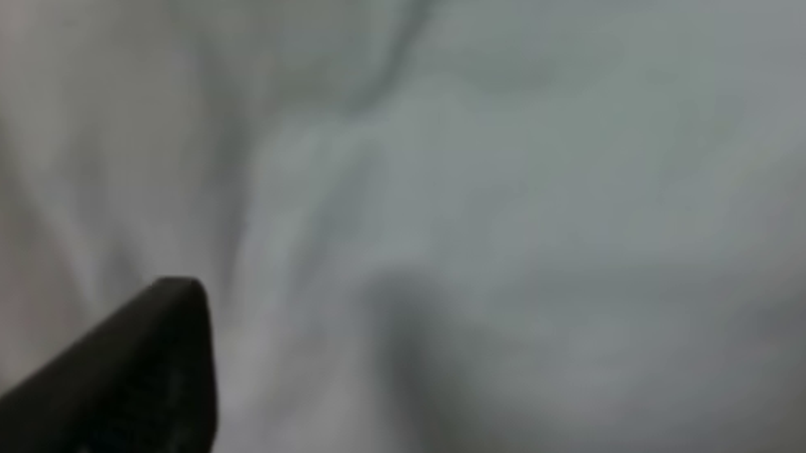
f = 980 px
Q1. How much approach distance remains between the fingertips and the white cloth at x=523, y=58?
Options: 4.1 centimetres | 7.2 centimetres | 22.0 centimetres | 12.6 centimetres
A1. 7.2 centimetres

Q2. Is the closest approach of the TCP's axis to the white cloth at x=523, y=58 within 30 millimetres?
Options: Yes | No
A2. Yes

